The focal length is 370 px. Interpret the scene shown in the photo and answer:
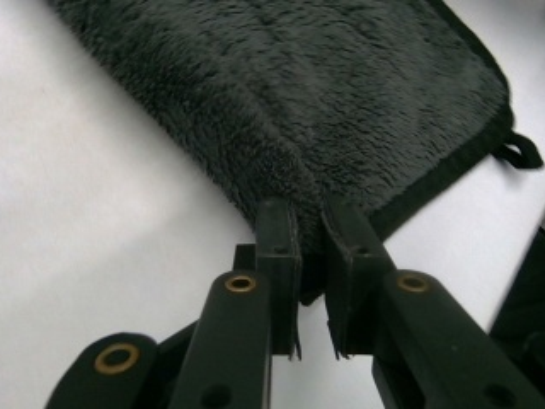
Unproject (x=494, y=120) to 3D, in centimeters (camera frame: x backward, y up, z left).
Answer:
(-16.6, 3.8, -9.9)

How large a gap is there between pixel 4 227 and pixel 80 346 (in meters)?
0.042

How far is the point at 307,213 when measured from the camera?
0.335ft

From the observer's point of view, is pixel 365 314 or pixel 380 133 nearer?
pixel 365 314

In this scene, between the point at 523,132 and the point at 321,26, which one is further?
the point at 523,132

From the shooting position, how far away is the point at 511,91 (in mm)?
188

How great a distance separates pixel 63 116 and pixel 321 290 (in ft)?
0.338

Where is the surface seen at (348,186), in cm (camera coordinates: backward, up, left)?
(-12.0, 0.6, -2.4)

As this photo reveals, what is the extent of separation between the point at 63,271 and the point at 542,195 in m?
0.194

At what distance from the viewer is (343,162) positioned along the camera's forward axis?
12.3 centimetres

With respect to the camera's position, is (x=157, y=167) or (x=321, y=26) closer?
(x=157, y=167)

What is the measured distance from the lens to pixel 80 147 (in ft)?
0.402

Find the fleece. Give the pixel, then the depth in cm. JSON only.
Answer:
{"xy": [307, 111], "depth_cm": 12.6}

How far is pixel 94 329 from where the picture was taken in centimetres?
10.4

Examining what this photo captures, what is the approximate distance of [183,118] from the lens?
0.350 ft

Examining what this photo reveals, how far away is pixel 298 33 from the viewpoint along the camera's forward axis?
146 mm

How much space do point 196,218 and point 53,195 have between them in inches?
1.77

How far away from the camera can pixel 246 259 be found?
0.286 ft
